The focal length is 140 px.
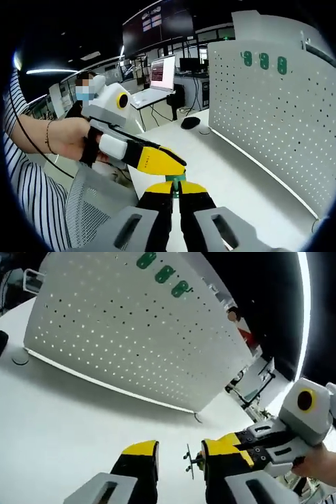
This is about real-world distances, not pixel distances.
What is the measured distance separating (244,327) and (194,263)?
244.5 cm

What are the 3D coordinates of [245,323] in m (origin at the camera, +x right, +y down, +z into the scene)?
(2.284, -1.626, 3.608)

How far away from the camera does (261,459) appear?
0.095 m

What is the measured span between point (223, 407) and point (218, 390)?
57.9cm

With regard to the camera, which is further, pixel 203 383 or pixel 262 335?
pixel 262 335

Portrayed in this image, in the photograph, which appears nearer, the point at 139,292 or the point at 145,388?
the point at 139,292

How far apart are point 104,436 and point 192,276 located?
0.398 metres

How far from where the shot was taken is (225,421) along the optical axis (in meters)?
0.870

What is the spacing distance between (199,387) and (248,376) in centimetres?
485.2

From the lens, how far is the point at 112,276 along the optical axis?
217 millimetres

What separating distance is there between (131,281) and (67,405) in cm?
28.3

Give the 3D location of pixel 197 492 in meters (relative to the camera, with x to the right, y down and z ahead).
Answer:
(0.068, 0.289, 0.274)

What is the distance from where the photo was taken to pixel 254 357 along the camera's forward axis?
4.314 metres

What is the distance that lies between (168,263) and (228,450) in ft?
1.075

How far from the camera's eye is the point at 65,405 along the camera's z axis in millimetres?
241

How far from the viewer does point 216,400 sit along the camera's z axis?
3.790 feet

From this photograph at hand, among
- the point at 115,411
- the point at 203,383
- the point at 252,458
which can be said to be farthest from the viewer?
the point at 203,383

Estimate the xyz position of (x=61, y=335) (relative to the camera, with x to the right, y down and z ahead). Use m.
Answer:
(-0.240, -0.091, 0.248)

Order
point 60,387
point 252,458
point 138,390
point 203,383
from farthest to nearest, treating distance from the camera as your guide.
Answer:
point 203,383, point 138,390, point 60,387, point 252,458

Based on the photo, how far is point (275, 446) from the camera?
0.395 feet

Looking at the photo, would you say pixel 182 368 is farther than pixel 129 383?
Yes

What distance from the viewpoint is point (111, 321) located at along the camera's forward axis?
0.278m

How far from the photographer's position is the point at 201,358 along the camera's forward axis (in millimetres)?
445
